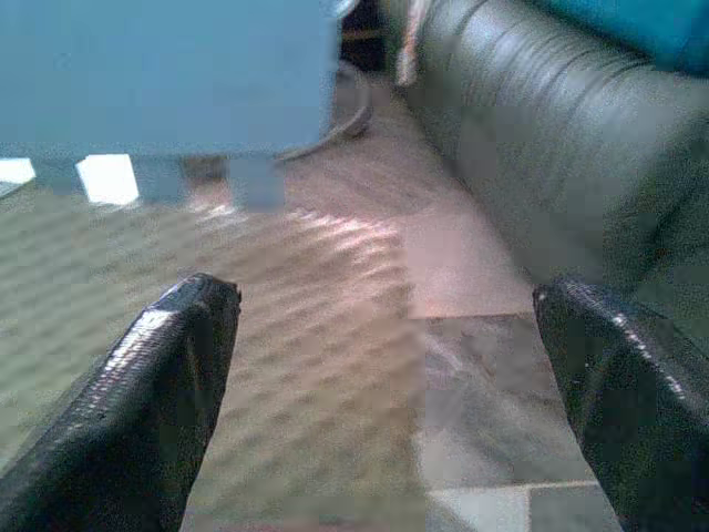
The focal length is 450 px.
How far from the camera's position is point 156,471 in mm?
65

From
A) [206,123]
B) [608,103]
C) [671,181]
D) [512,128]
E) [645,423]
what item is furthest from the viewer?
[512,128]

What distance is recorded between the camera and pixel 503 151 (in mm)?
808

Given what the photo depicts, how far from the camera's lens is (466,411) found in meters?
0.74

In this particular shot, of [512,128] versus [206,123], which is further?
[512,128]

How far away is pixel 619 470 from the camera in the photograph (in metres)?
0.07

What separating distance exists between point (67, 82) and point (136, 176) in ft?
0.30

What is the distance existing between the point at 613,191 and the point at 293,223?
39.2cm

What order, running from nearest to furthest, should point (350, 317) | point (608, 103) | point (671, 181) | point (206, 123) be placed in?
1. point (350, 317)
2. point (206, 123)
3. point (671, 181)
4. point (608, 103)

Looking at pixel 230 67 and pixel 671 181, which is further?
pixel 671 181

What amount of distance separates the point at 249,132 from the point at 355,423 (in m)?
0.27

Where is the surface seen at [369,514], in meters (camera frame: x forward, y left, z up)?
(0.267, -0.007, -0.155)

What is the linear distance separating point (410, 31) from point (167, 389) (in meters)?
1.19

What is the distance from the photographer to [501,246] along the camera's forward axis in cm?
100.9

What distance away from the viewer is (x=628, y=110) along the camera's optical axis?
1.778 feet

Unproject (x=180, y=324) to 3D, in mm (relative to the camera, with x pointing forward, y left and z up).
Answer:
(73, 29, -11)

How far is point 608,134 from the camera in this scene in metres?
0.56

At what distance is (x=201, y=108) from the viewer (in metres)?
0.40

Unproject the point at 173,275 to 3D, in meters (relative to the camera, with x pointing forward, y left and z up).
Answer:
(0.361, 0.147, -0.018)

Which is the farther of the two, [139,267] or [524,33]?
[524,33]

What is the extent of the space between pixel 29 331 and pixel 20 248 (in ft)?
0.30

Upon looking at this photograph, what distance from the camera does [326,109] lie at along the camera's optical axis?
40.0 centimetres

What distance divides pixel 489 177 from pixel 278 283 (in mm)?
652
